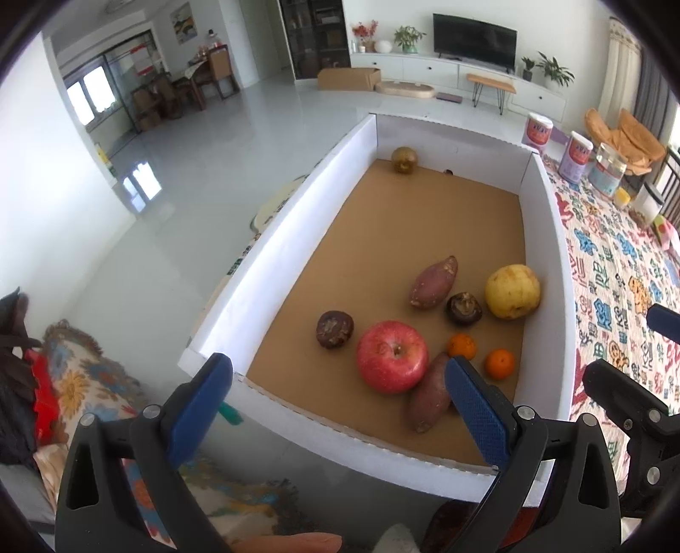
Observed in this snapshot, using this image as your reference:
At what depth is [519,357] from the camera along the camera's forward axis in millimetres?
233

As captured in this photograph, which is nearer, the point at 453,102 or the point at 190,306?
the point at 190,306

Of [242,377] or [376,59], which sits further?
[376,59]

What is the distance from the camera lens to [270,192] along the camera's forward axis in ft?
4.508

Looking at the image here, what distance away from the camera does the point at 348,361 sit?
264 mm

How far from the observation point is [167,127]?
2797mm

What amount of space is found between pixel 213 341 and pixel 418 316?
0.212 metres

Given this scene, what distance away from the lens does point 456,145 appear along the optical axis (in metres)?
0.368

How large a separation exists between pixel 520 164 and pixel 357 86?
255.3 centimetres

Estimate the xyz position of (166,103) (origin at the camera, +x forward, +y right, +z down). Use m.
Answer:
(2.770, -2.683, -2.811)

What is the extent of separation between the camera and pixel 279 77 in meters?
3.137

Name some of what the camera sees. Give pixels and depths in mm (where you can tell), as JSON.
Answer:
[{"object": "white box", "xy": [273, 238], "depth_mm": 245}, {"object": "red apple", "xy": [392, 356], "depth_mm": 208}, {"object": "brownish fruit", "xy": [404, 159], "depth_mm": 399}, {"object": "yellow pear", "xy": [512, 291], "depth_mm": 221}, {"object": "patterned cloth", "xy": [616, 263]}, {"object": "tiled floor", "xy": [204, 141], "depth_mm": 2040}]

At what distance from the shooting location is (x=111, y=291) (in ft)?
3.681

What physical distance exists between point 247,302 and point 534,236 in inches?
14.44

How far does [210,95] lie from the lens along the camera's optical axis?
2934 millimetres

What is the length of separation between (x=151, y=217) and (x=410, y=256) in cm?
182.2

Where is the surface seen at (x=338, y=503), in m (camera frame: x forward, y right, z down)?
(0.557, 0.006, 0.636)
